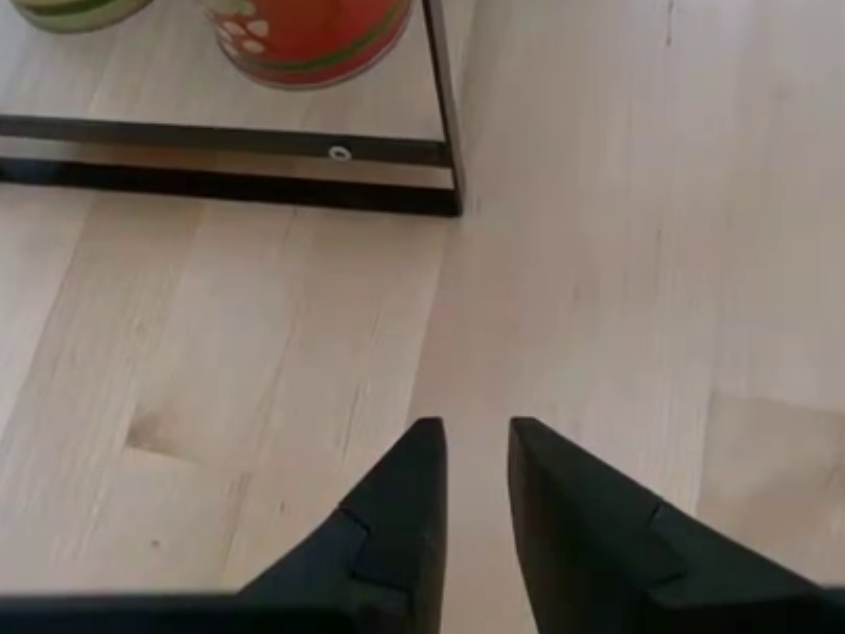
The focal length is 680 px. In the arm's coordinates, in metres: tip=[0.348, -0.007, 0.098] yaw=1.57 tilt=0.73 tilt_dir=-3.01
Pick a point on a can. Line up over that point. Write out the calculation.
Can: at (308, 19)
Where the gripper would land: (495, 523)
Error right in the image ≈ -0.045 m
Error up in the image ≈ 0.130 m
Image right, in the arm's axes = (cos(yaw), sin(yaw)) = (cos(1.57), sin(1.57)) = (0.001, 1.000)
Image up, in the arm's axes = (-sin(yaw), cos(yaw)) = (-1.000, 0.001)
Move = error right · image right + error up · image up = -0.045 · (0.001, 1.000) + 0.130 · (-1.000, 0.001) = (-0.130, -0.045) m
Target = tip + move = (0.348, -0.007) + (-0.130, -0.045) = (0.218, -0.052) m
Length of the move = √((-0.130)² + (-0.045)²) = 0.138 m
Lined up to begin with (within 0.02 m)? 0.138 ≥ 0.02, so no
